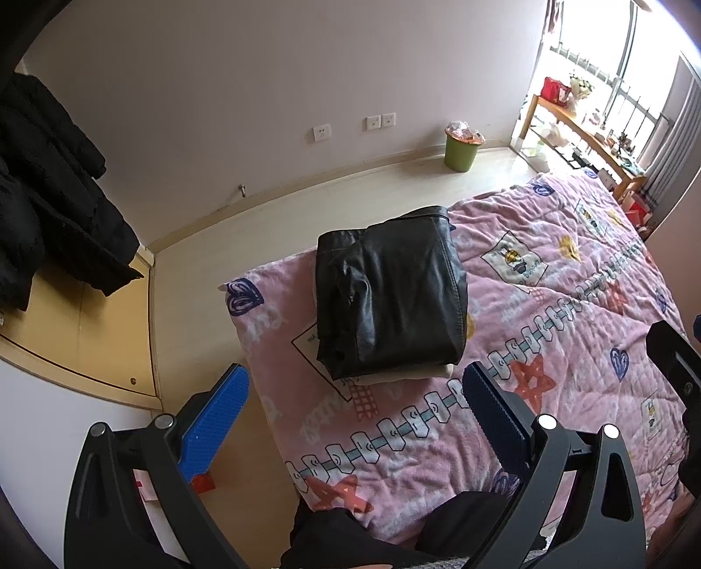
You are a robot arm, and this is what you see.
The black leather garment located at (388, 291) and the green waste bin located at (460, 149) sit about 130.2 cm from each other.
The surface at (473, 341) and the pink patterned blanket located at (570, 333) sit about 32.5 cm from each other.
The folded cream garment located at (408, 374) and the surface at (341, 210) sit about 105.9 cm from each other.
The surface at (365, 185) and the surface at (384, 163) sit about 22.3 cm from each other.
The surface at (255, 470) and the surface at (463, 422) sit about 79.1 cm from each other.
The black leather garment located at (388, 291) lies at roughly 51.2 cm from the camera.
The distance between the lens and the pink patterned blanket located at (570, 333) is 56.0 cm.
